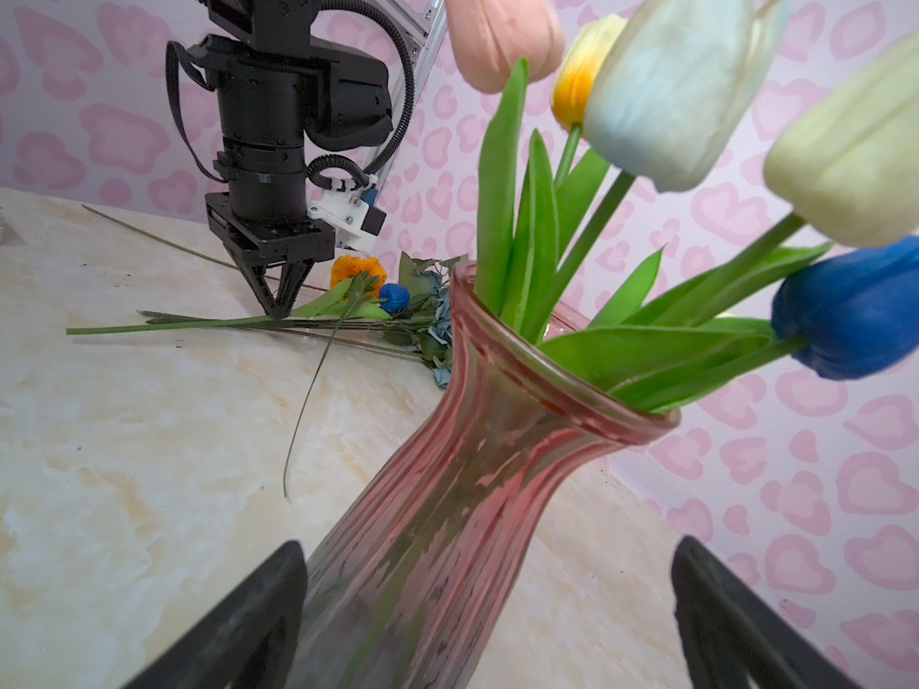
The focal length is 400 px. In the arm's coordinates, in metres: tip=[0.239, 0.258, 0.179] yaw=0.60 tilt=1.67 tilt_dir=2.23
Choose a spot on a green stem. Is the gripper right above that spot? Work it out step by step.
Green stem: at (535, 315)
Where the gripper would land: below the picture
Offset right in the picture ≈ -0.001 m
Offset up in the picture ≈ 0.065 m
Picture right, in the arm's axes = (cos(yaw), sin(yaw)) = (cos(0.60), sin(0.60)) = (0.825, 0.565)
Picture up, in the arm's axes = (-sin(yaw), cos(yaw)) = (-0.565, 0.825)
Move = offset right × picture right + offset up × picture up = -0.001 × (0.825, 0.565) + 0.065 × (-0.565, 0.825) = (-0.038, 0.053) m
Goal = tip + move = (0.239, 0.258) + (-0.038, 0.053) = (0.201, 0.311) m
Length of the move = √((-0.038)² + 0.053²) = 0.065 m
Lined up (within 0.02 m)? 0.065 ≥ 0.02, so no
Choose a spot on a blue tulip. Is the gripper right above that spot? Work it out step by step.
Blue tulip: at (865, 304)
Where the gripper would land: below the picture
Offset right in the picture ≈ 0.066 m
Offset up in the picture ≈ 0.029 m
Picture right, in the arm's axes = (cos(yaw), sin(yaw)) = (cos(0.60), sin(0.60)) = (0.825, 0.565)
Picture up, in the arm's axes = (-sin(yaw), cos(yaw)) = (-0.565, 0.825)
Move = offset right × picture right + offset up × picture up = 0.066 × (0.825, 0.565) + 0.029 × (-0.565, 0.825) = (0.038, 0.061) m
Goal = tip + move = (0.239, 0.258) + (0.038, 0.061) = (0.277, 0.319) m
Length of the move = √(0.038² + 0.061²) = 0.072 m
Lined up (within 0.02 m)? 0.072 ≥ 0.02, so no
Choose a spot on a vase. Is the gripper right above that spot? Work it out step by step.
Vase: at (413, 568)
Where the gripper would land: below the picture
Offset right in the picture ≈ 0.000 m
Offset up in the picture ≈ 0.045 m
Picture right, in the arm's axes = (cos(yaw), sin(yaw)) = (cos(0.60), sin(0.60)) = (0.825, 0.565)
Picture up, in the arm's axes = (-sin(yaw), cos(yaw)) = (-0.565, 0.825)
Move = offset right × picture right + offset up × picture up = 0.000 × (0.825, 0.565) + 0.045 × (-0.565, 0.825) = (-0.025, 0.037) m
Goal = tip + move = (0.239, 0.258) + (-0.025, 0.037) = (0.214, 0.295) m
Length of the move = √((-0.025)² + 0.037²) = 0.045 m
Lined up (within 0.02 m)? 0.045 ≥ 0.02, so no
